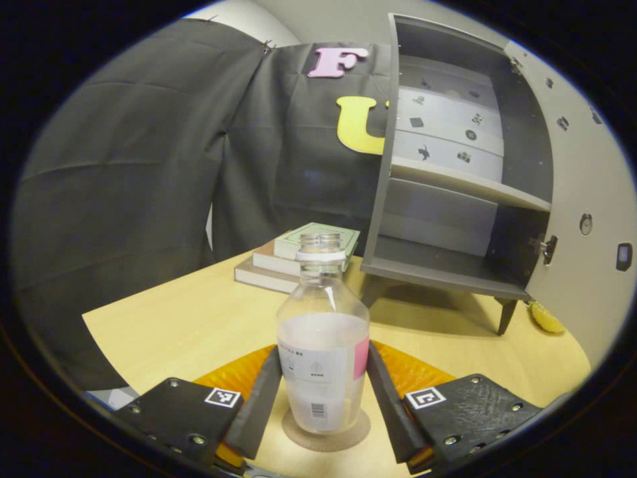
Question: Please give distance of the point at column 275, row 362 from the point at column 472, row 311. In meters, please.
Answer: ~0.576 meters

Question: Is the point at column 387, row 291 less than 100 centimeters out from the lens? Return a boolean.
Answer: true

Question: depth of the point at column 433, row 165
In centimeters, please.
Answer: Roughly 31.1 centimeters from the viewpoint.

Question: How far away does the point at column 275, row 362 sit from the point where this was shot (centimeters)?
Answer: The camera is 11.6 centimeters from the point at column 275, row 362.

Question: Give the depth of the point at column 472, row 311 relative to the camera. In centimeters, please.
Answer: Maybe 44.1 centimeters.

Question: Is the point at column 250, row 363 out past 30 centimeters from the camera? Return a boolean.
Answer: false

